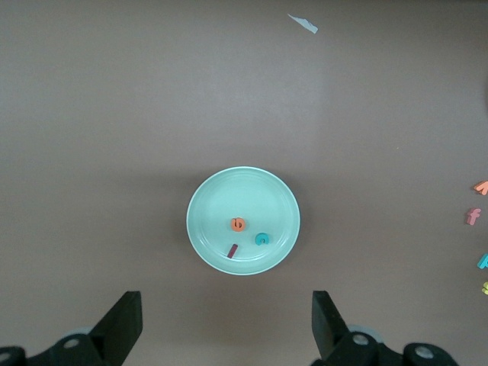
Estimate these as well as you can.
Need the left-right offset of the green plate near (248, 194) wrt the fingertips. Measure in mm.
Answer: 13 mm to the right
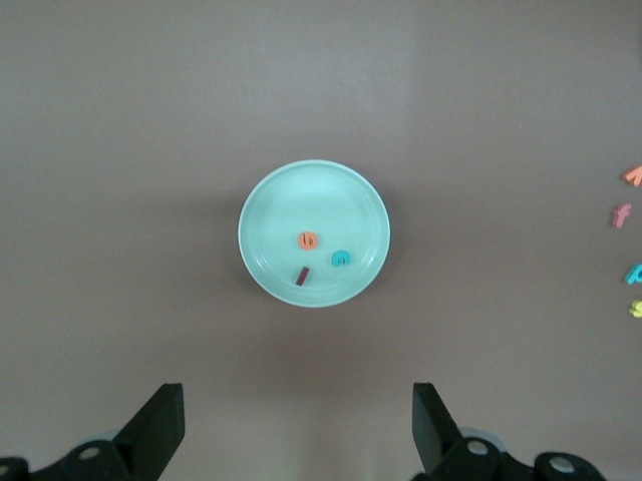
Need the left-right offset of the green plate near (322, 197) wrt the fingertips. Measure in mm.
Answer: 8 mm to the right
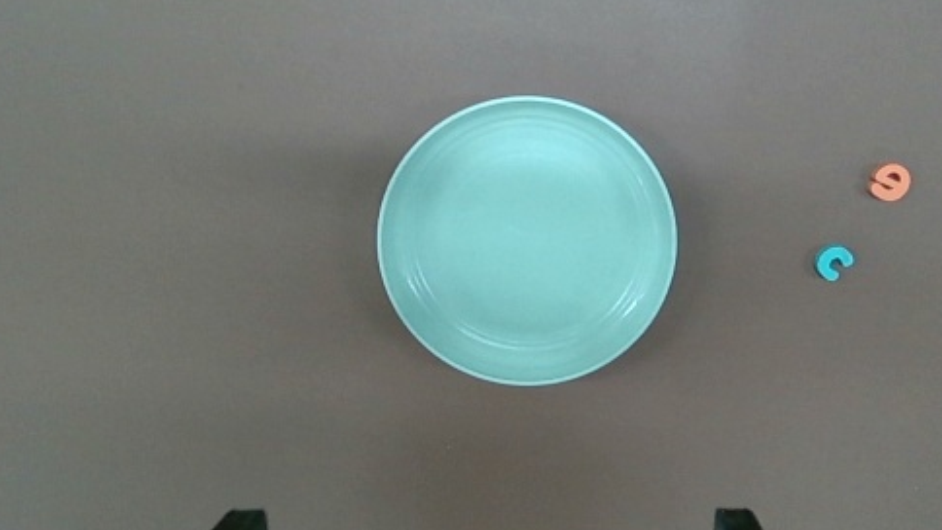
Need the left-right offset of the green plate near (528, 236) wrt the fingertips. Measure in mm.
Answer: 1 mm to the right
